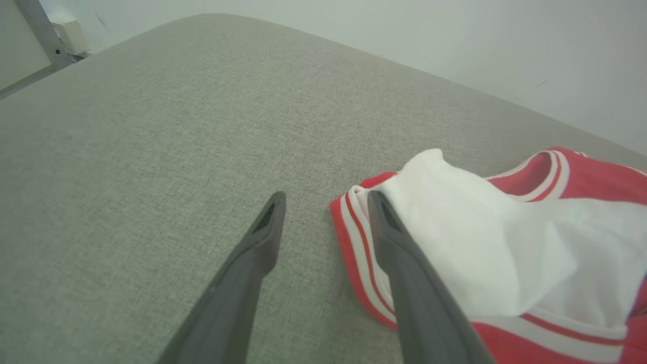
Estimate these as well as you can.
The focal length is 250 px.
real distance the spot at (520, 79) to the spot at (537, 20) (inches): 4
camera range to the spot at (217, 135) (inches): 7
the spot at (537, 20) z distance from camera (inches): 15
the spot at (166, 240) depth value (inches): 5
depth of the spot at (520, 79) (inches): 18
